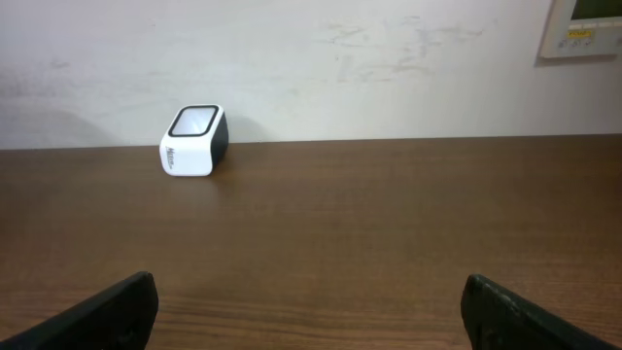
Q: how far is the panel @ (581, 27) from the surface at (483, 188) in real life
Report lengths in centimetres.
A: about 31.5 cm
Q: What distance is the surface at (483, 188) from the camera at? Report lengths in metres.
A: about 0.442 m
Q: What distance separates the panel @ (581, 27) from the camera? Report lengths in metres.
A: about 0.493 m
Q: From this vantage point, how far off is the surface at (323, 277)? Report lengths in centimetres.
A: about 32.2 cm
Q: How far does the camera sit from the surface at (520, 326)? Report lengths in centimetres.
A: about 6.9 cm
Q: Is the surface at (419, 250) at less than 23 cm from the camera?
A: no
